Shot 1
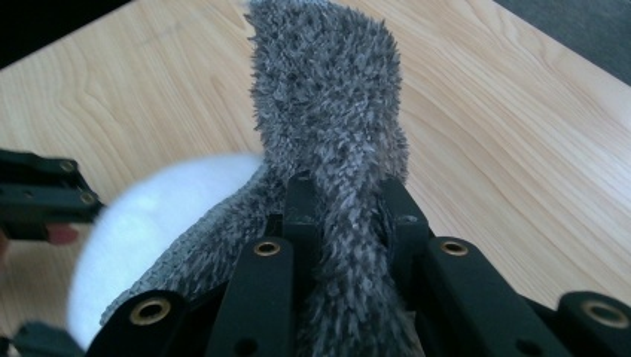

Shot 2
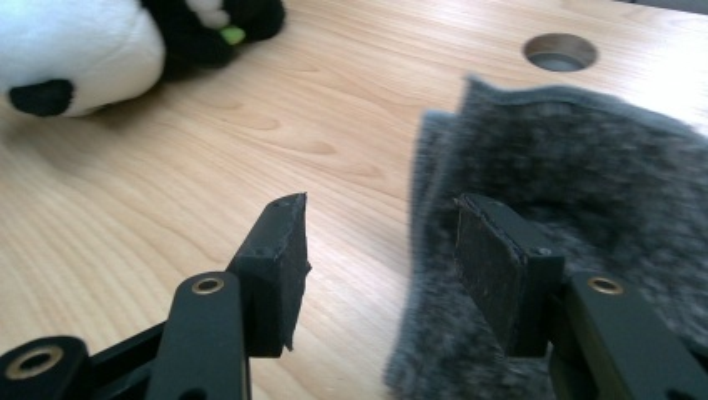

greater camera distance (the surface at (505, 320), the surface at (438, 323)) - The surface at (438, 323).
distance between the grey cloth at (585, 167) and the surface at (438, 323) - 78 mm.
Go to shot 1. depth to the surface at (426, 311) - 69 mm.
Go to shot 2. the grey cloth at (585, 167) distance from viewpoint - 127 mm.
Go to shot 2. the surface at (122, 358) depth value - 62 mm.
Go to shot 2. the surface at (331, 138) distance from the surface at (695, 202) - 180 mm.
